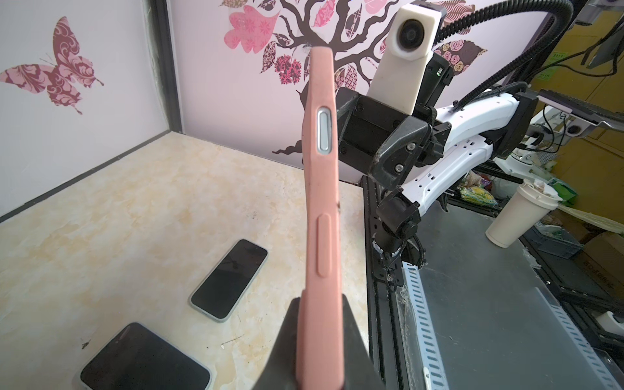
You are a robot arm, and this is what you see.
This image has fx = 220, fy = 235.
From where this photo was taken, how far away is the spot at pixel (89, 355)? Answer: 293 mm.
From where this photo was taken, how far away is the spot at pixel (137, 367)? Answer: 287 mm.
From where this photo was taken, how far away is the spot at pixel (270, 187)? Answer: 652 mm.
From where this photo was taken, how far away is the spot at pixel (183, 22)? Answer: 664 mm.
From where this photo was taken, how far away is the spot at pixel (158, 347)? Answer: 306 mm.
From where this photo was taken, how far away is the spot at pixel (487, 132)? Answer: 432 mm.
